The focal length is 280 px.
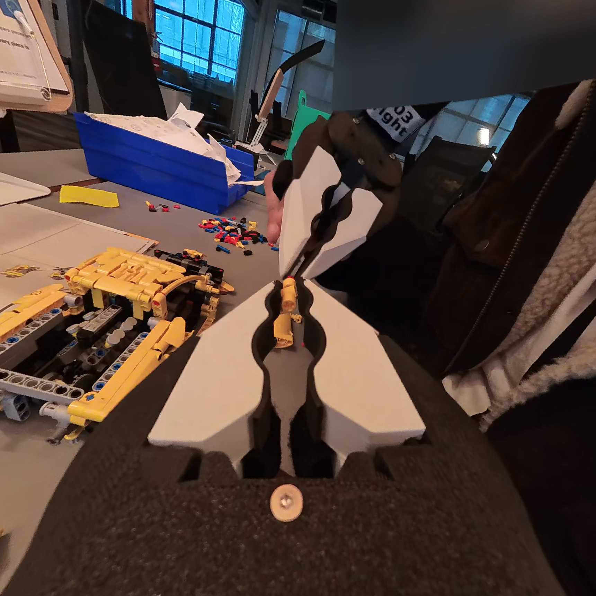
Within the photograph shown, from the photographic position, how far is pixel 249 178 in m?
0.708

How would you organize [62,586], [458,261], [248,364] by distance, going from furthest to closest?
[458,261], [248,364], [62,586]

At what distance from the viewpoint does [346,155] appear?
0.687ft

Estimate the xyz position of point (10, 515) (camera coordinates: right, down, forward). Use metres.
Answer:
(-0.146, 0.111, 0.134)

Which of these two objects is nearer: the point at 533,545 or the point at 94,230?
the point at 533,545

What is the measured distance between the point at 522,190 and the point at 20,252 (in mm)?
511

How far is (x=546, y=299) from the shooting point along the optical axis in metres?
0.228

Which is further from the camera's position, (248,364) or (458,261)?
(458,261)

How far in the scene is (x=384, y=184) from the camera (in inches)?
8.58

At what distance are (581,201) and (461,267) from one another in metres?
0.122

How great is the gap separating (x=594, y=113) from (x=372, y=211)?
0.163m

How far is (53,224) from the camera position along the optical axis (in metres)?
0.367

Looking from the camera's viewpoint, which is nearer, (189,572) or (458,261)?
(189,572)

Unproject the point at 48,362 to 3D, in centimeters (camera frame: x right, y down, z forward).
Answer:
(-17.5, 4.6, 19.0)

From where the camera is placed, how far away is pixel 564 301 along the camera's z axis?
0.719ft

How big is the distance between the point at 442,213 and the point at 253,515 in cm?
126.7

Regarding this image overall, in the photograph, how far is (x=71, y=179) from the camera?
0.507 metres

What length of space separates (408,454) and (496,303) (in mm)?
254

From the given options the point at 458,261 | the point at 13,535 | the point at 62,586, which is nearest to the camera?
the point at 62,586

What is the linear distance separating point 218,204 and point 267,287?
490 millimetres

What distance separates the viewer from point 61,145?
255.1cm

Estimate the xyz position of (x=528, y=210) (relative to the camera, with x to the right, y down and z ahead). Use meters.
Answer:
(0.204, -0.077, 0.255)

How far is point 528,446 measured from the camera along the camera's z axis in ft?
0.687
